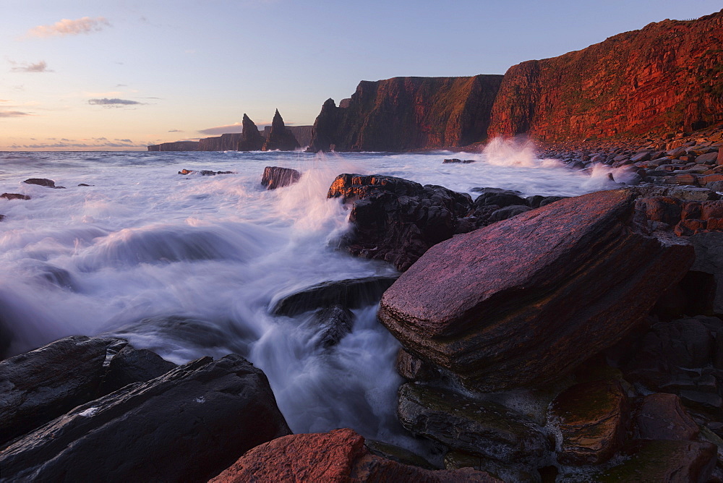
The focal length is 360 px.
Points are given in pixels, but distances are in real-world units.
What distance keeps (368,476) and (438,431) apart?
45.6 inches

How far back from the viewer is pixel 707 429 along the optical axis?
208 cm

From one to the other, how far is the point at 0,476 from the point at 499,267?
2.87m

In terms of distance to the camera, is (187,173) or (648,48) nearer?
(187,173)

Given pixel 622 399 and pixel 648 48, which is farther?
pixel 648 48

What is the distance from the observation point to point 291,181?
34.5 feet

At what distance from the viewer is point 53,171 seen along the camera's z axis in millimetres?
18797

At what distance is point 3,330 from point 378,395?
10.9ft

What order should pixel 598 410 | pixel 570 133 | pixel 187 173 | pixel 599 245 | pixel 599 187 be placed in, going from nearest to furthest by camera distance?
pixel 598 410 < pixel 599 245 < pixel 599 187 < pixel 187 173 < pixel 570 133

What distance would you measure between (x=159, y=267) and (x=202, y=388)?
373cm

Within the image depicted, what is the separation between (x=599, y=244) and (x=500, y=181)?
11.6m

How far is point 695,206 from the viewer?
14.7 ft

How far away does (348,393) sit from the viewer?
309 centimetres

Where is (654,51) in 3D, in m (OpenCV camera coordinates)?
(20.88, -13.51, 25.81)

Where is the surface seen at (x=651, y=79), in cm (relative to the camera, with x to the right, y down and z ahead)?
(2031, -1130, 2536)

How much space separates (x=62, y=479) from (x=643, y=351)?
3557 millimetres

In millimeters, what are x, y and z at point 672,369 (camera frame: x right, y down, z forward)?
(2234, 916, 2602)

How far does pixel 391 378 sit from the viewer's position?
311 centimetres

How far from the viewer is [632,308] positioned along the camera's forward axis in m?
2.55

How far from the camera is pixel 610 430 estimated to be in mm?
1949

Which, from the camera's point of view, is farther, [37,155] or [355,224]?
[37,155]

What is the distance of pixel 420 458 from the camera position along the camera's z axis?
224cm

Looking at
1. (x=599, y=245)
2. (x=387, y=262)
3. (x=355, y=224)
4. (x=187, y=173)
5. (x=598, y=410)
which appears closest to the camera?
(x=598, y=410)
